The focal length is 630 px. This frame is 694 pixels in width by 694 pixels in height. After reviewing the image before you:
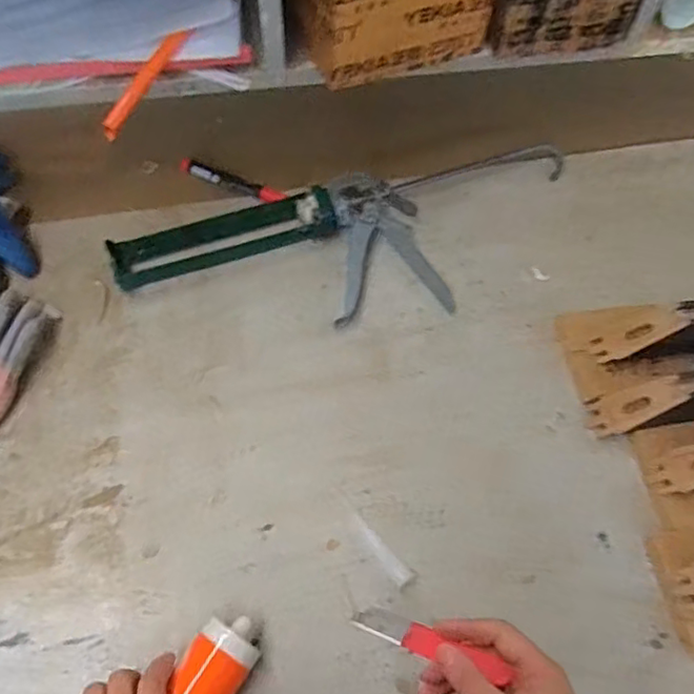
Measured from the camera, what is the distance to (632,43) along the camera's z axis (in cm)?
63.2

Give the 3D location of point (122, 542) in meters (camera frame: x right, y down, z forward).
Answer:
(-0.195, 0.169, 0.544)

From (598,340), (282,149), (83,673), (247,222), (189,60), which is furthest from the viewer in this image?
(282,149)

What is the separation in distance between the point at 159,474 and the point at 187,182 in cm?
36.6

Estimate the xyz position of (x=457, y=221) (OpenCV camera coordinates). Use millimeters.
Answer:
(127, -144, 720)

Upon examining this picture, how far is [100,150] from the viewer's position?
76.0 centimetres

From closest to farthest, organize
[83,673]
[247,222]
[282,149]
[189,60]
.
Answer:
[83,673]
[189,60]
[247,222]
[282,149]

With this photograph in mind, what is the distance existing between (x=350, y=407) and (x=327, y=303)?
0.116 meters

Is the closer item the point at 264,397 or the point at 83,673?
the point at 83,673

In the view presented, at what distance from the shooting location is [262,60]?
0.582 metres

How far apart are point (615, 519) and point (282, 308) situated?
0.375m

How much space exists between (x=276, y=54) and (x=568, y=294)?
1.252 feet

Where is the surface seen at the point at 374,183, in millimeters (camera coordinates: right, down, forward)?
(32, -185, 709)

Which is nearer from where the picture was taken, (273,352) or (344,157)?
(273,352)

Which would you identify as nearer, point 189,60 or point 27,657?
point 27,657

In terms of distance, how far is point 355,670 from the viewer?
1.641 ft

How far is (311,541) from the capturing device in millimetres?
549

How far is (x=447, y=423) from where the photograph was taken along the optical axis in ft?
1.980

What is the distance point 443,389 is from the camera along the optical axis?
2.039ft

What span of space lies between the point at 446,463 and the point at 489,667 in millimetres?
206

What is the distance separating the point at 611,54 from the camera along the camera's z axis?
2.100 ft

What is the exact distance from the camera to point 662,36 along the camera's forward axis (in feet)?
2.096

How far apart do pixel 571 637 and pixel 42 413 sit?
516mm
